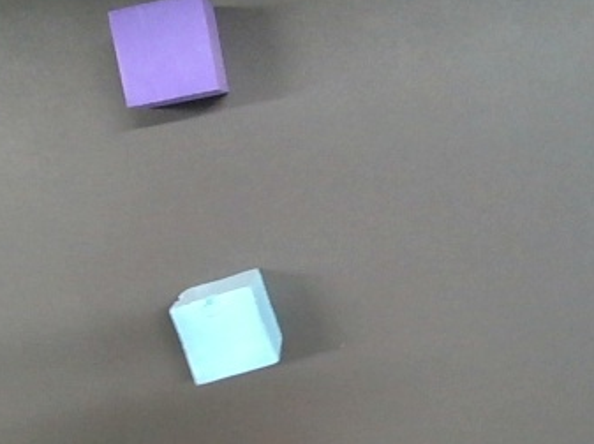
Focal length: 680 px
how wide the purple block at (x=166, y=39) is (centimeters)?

roughly 6.4 cm

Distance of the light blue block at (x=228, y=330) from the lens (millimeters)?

Close to 469 mm.

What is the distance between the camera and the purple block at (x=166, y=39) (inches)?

16.8 in from the camera.

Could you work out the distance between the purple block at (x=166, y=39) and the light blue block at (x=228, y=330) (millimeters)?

Around 193 mm, point to point.

